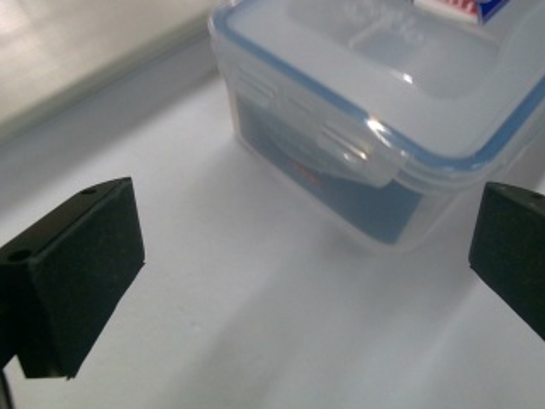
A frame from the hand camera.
What's the range from the camera to point [60, 317]?
1. 0.124 metres
2. 0.067 metres
3. 0.036 metres
4. 0.233 metres
2.

Is it point [353, 234] or point [223, 365] that's closer to the camera?
1. point [223, 365]
2. point [353, 234]
1.

Out of point [109, 130] and point [372, 362], which is closer in?
1. point [109, 130]
2. point [372, 362]
2.

Who is nearer to the camera, point [120, 218] or point [215, 210]?
1. point [120, 218]
2. point [215, 210]
1.

